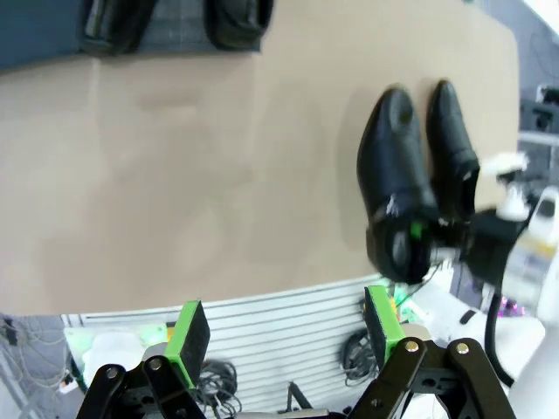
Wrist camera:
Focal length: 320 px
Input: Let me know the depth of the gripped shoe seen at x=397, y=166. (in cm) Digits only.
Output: 39.7
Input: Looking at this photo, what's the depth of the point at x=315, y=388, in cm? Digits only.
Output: 83.5
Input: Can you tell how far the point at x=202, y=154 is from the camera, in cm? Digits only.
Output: 43.8
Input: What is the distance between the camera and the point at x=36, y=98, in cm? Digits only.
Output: 32.9
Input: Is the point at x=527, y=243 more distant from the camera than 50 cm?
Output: No.
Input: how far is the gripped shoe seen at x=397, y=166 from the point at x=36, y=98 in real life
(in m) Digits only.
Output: 0.514
